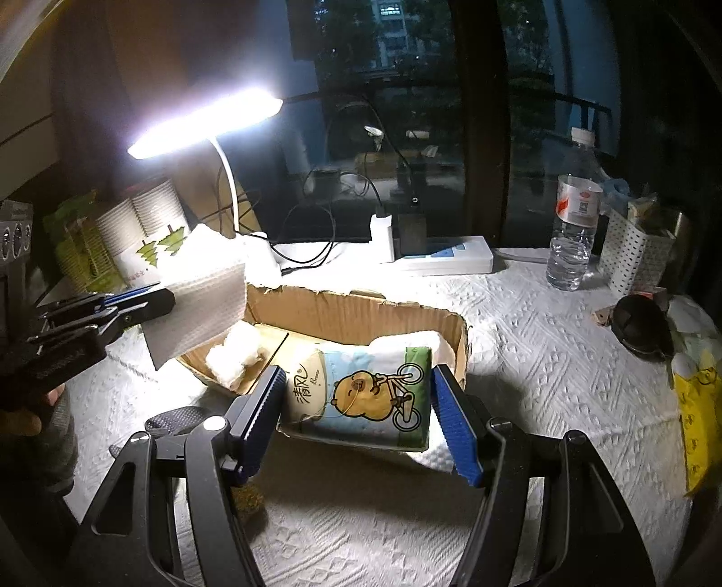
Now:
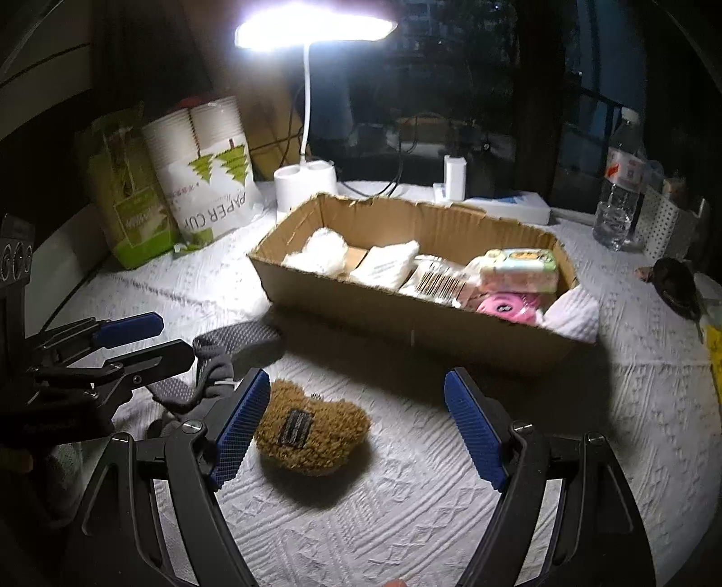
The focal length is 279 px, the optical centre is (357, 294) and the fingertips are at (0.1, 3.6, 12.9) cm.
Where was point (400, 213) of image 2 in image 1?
[307, 301]
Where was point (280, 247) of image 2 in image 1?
[201, 351]
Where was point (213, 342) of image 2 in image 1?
[159, 424]
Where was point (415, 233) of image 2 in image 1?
[323, 319]
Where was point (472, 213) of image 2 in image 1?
[371, 299]
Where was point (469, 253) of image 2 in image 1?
[374, 336]
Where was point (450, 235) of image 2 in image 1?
[355, 320]
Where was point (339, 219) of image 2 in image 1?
[261, 303]
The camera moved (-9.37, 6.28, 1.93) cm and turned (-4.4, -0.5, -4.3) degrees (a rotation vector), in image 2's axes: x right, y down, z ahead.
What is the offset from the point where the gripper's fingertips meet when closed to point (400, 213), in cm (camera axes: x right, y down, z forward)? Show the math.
Match in image 1: (307, 301)
Lens distortion: small
With the camera's turn undone = (307, 301) rotated by (4.4, 0.5, 4.3) degrees = (310, 276)
Parallax in x = 310 - 400 = -90 px
Pixels from centre = 310 - 357 = -47 px
Depth = (focal length * move right - pixels from centre * move ahead) / parallax = (279 * (-9.37) - (-47) * 1.93) / (-90) = (-2614.23 - (-90.71)) / (-90) = -2523.52 / (-90) = 28.0 cm
Right of the camera ~ 4.5 cm
Down from the camera ~ -8.5 cm
Offset = (right, down, depth) - fingertips = (4.5, -8.5, 28.0) - (0.1, 3.6, 12.9) = (4.4, -12.1, 15.1) cm
Between the fingers? no
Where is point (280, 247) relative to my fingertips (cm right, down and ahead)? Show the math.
Match in image 1: (201, 351)
Lens distortion: too large to triangulate
Depth by eye ~ 25.9 cm
Right of the camera ~ -7.4 cm
Down from the camera ~ -4.6 cm
Offset = (right, down, depth) - fingertips = (-7.4, -4.6, 25.9) - (0.1, 3.6, 12.9) = (-7.5, -8.2, 13.0) cm
Between the fingers? no
